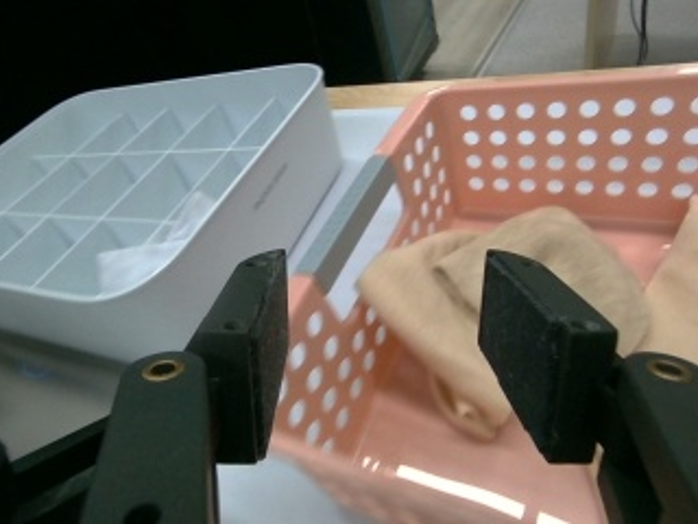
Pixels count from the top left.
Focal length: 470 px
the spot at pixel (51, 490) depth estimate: 6.3 cm
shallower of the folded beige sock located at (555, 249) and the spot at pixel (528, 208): The folded beige sock located at (555, 249)
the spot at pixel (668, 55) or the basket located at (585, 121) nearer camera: The basket located at (585, 121)
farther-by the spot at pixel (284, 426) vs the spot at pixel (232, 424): 9.4 cm
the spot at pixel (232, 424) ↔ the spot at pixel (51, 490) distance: 2.5 cm
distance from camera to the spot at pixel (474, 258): 23.3 cm
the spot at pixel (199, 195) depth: 25.0 cm
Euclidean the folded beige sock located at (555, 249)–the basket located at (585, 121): 7.2 cm
